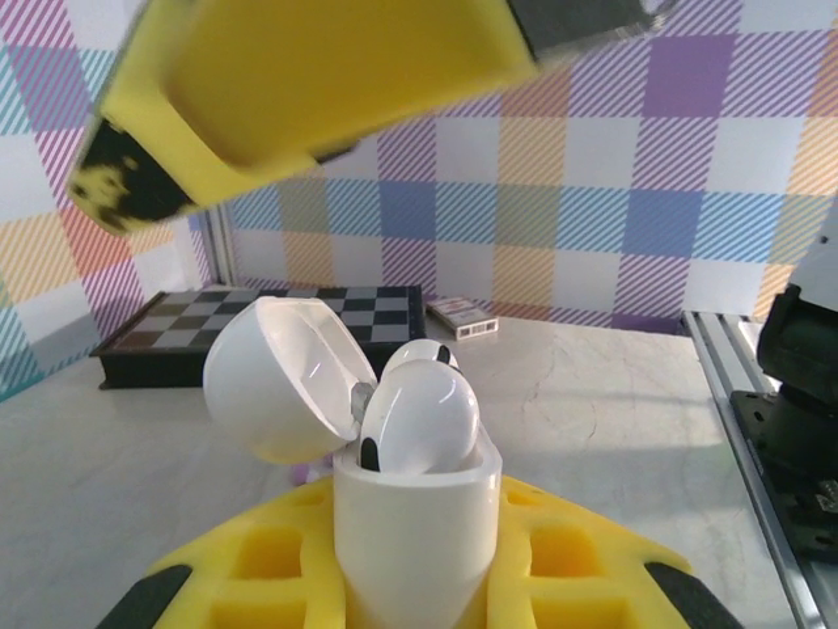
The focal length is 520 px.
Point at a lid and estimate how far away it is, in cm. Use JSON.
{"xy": [282, 380], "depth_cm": 5.5}
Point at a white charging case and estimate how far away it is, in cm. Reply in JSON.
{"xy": [417, 524], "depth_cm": 5.4}
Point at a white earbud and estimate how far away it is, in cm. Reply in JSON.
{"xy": [419, 419], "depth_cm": 5.9}
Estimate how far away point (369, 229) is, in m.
0.805
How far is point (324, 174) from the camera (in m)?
0.791
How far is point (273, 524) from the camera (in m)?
0.069
